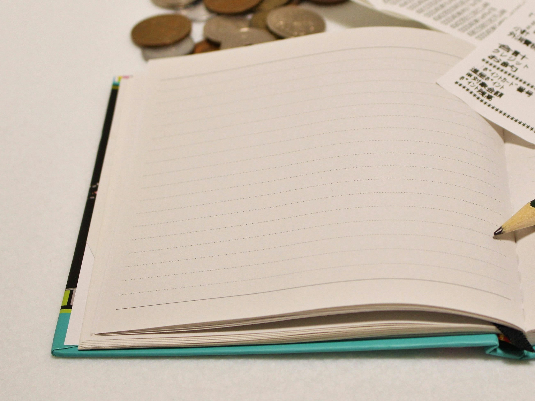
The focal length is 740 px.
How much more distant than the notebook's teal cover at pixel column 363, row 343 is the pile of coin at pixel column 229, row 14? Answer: 89 mm
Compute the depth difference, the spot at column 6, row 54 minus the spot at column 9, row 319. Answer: 74 mm
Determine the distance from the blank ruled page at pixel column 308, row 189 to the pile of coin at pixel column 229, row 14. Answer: 106 mm
